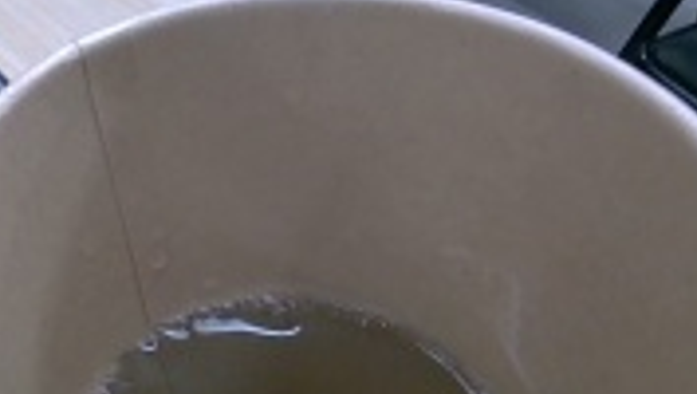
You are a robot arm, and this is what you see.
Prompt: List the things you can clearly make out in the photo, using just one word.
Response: Cup

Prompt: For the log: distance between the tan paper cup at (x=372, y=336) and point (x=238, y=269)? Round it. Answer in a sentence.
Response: Going straight from the tan paper cup at (x=372, y=336) to point (x=238, y=269) covers 0.03 meters.

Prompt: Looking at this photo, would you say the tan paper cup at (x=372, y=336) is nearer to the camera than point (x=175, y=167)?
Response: No.

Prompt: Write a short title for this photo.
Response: Looking Down Into a Drink

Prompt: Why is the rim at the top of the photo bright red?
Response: It isn't red; it's whitish.

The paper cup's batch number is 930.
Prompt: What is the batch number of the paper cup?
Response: The paper cup's batch number is 930.

